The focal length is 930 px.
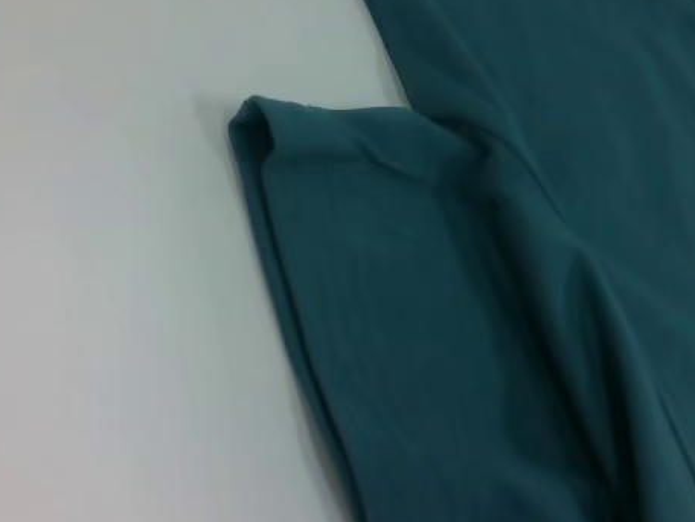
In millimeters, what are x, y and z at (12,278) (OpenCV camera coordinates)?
(-70, 4, 194)

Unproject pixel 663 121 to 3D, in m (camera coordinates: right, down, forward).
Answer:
(0.125, -0.055, 0.369)

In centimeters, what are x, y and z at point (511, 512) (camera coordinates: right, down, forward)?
(3.9, 5.9, 22.2)

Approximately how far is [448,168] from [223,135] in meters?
0.070

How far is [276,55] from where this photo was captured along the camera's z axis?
10.99 inches

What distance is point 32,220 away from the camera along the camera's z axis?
0.670ft

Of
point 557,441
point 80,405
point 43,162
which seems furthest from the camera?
point 557,441

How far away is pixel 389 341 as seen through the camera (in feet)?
0.768

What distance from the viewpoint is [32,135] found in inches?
8.54

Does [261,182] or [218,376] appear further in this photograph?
[261,182]

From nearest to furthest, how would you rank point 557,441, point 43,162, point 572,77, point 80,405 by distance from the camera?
point 80,405
point 43,162
point 557,441
point 572,77

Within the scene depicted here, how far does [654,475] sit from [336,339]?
8.8 cm

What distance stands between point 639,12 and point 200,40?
23.3 cm

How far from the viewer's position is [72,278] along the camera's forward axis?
7.92 inches

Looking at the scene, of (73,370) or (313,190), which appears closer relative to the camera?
(73,370)

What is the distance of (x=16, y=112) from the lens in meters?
0.218

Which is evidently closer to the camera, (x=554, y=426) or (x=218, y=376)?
(x=218, y=376)

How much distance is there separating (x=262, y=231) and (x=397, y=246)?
40mm

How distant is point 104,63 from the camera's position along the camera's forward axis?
0.242m

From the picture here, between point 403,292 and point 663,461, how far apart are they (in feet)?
0.260

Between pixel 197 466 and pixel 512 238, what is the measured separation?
12.0 cm

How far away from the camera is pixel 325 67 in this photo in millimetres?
288

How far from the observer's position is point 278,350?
0.218 meters
